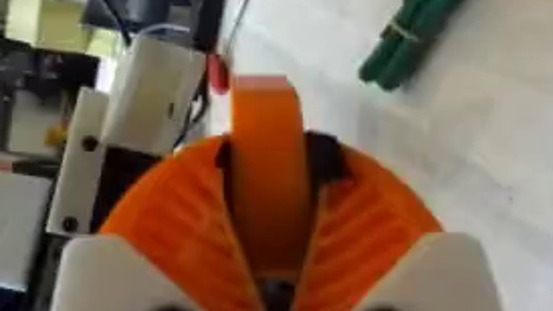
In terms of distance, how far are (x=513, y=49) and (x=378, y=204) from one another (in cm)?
21.6

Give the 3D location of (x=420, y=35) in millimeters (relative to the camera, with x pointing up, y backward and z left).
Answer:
(68, -419, -82)

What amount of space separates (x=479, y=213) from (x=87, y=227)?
188 millimetres

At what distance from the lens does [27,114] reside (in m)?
5.227

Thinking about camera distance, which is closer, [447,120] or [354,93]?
[447,120]

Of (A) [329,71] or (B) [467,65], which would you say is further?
(A) [329,71]

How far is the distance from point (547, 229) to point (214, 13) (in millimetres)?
675

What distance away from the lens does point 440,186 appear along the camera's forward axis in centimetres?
39.8

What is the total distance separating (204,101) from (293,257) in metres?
0.731

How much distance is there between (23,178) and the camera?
1.210 feet

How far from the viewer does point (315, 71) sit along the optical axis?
1.947 feet

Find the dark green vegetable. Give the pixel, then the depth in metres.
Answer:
(418, 11), 0.412 metres

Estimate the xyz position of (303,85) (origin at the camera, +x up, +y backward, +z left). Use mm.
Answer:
(58, -613, -22)

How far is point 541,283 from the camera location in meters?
0.315

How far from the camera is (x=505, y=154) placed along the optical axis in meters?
0.353

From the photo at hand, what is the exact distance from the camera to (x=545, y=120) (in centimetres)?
32.9

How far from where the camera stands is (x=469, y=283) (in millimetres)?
148

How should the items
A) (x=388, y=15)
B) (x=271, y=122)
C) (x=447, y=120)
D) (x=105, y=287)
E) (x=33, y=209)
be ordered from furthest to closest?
(x=388, y=15) → (x=447, y=120) → (x=33, y=209) → (x=271, y=122) → (x=105, y=287)
